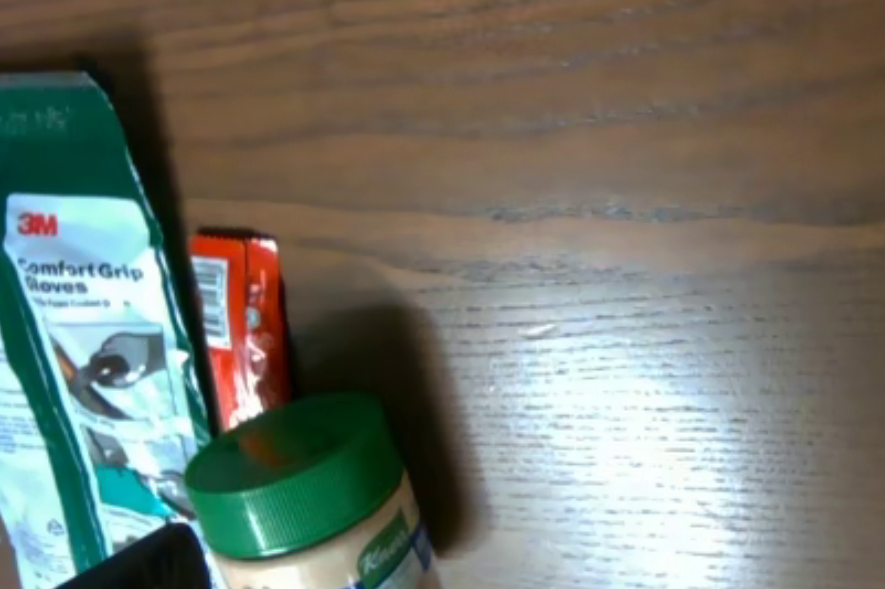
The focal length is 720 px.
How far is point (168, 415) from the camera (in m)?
0.273
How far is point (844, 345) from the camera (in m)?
0.210
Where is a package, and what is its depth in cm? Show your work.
Position in the image: (235, 259)
Edges: (205, 333), (284, 320)
Apparent span = sqrt((284 - 205)^2 + (333 - 320)^2) = 80 px
Physical span ≈ 3.0 cm
Distance from the camera = focal length * physical span / apparent span = 720 * 3.0 / 80 = 27.0 cm
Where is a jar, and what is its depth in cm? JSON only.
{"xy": [299, 482], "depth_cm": 21.1}
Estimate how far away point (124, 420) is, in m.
0.278
